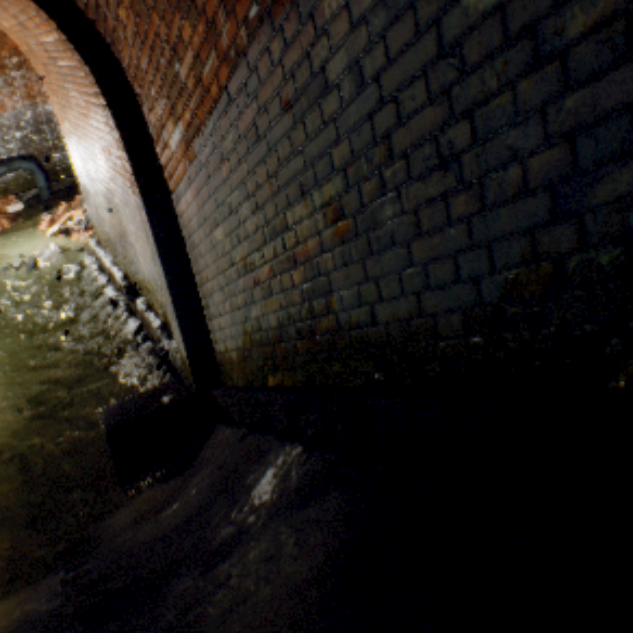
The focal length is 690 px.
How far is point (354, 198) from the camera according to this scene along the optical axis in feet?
8.18

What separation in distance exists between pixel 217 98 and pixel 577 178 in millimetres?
2115

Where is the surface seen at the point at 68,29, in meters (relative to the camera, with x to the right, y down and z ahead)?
(-1.60, -1.84, 4.05)

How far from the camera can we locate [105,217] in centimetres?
827

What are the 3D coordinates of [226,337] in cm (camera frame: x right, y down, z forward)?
(-65, 11, 490)

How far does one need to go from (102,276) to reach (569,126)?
8244 mm

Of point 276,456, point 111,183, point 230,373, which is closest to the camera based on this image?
point 276,456

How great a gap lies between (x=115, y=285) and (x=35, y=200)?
5310 millimetres

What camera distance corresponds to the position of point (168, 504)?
456 cm

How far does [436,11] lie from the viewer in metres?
1.70

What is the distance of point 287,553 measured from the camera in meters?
2.78

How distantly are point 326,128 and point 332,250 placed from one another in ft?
1.80

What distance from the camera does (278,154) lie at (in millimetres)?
2912

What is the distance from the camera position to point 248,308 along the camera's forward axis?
4.19 m

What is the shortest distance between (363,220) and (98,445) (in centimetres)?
460

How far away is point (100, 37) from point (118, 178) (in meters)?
2.39

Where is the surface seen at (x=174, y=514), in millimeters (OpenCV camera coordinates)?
(-850, 1103, 4251)

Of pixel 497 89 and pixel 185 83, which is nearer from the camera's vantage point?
pixel 497 89

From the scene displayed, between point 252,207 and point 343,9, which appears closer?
point 343,9

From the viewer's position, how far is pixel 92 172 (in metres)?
7.89

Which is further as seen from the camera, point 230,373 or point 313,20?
point 230,373

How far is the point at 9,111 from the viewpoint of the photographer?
12.7 metres

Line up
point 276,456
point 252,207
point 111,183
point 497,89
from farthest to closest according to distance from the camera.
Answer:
point 111,183 > point 276,456 > point 252,207 > point 497,89
